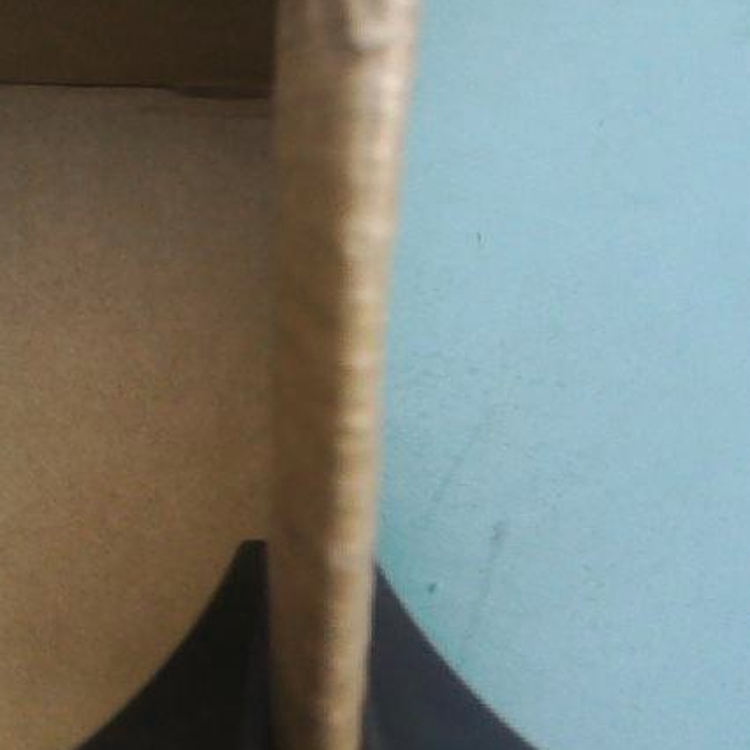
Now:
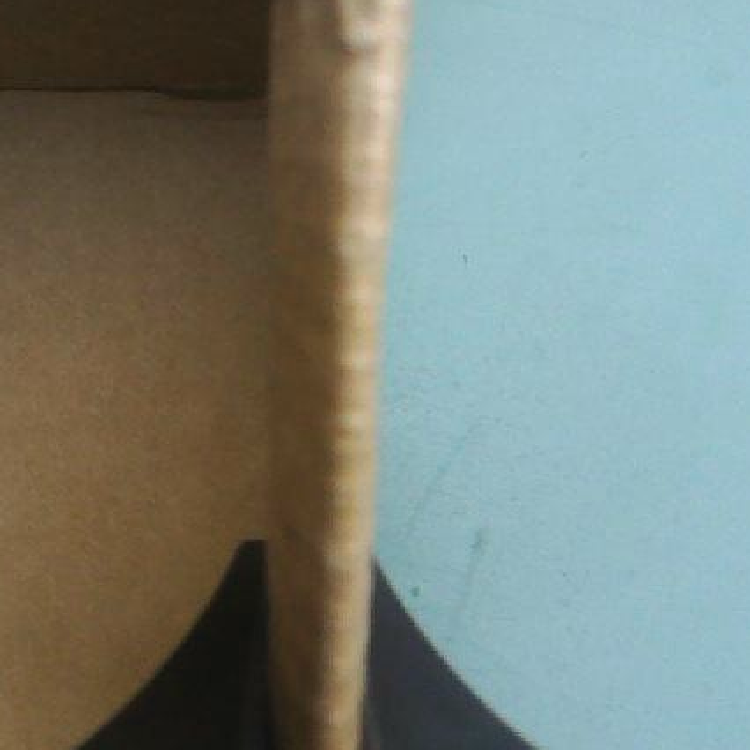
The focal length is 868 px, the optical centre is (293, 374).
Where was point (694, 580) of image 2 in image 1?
[724, 571]
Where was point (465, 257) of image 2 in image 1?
[479, 236]
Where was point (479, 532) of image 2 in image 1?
[498, 525]
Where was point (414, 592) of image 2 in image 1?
[430, 588]
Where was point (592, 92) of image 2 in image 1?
[611, 57]
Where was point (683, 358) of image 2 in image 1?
[711, 337]
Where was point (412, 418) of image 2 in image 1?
[426, 406]
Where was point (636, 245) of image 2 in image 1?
[660, 219]
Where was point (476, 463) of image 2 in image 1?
[493, 453]
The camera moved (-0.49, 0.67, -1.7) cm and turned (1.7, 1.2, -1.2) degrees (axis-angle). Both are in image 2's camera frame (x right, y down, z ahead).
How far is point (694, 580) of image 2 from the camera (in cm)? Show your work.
In image 1: (724, 571)
Lens distortion: small
Without the rotation = (724, 571) rotated by (-1.7, -1.2, 1.2) degrees = (700, 605)
Disparity in y = 605 - 580 = 25 px
Pixels from centre = 605 - 374 = 231 px
Depth = (focal length * move down - pixels from centre * move ahead) / disparity = (868 * 0.67 - 231 * (-1.7)) / 25 = (581.56 - (-392.7)) / 25 = 974.26 / 25 = 39.0 cm
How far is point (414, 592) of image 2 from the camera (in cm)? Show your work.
In image 1: (430, 588)
Lens distortion: small
Without the rotation = (430, 588) rotated by (-1.7, -1.2, 1.2) degrees = (408, 617)
Disparity in y = 617 - 592 = 25 px
Pixels from centre = 617 - 374 = 243 px
Depth = (focal length * move down - pixels from centre * move ahead) / disparity = (868 * 0.67 - 243 * (-1.7)) / 25 = (581.56 - (-413.1)) / 25 = 994.66 / 25 = 39.8 cm
